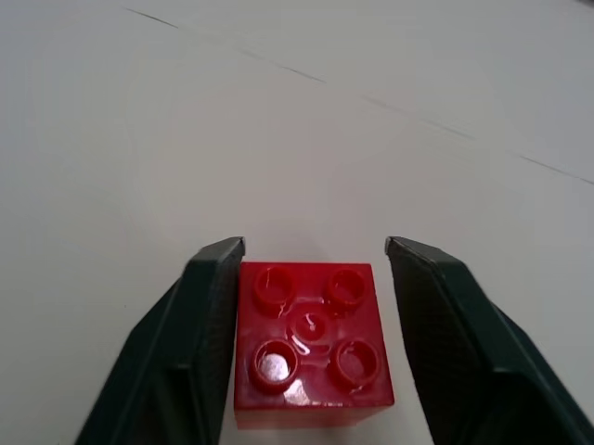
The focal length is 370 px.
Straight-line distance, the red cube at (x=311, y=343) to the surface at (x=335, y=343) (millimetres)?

~5 millimetres

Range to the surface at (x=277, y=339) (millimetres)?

About 81 millimetres from the camera.

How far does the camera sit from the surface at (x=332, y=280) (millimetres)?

It's roughly 89 millimetres from the lens.

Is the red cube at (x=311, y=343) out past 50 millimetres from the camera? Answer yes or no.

yes

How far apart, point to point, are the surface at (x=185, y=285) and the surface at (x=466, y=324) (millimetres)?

Roughly 50 millimetres.

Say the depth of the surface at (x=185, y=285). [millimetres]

Roughly 68 millimetres from the viewpoint.

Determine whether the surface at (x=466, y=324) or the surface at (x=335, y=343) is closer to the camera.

The surface at (x=466, y=324).

